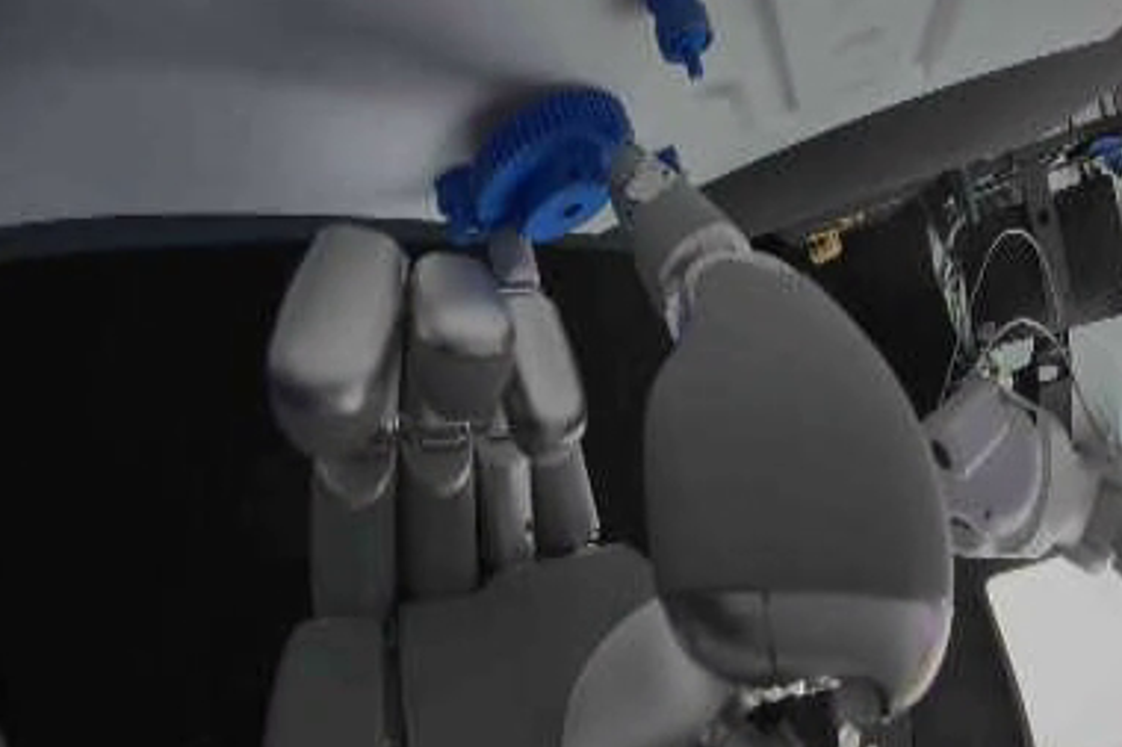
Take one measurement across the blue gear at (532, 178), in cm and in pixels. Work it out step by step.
Physical size ~ 7.4 cm
Opposite edges: (452, 236), (625, 113)
Size in the image = sqrt((625 - 452)**2 + (236 - 113)**2) = 212 px
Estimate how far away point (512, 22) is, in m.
0.085
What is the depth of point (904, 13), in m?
0.097
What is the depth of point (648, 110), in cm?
14.7
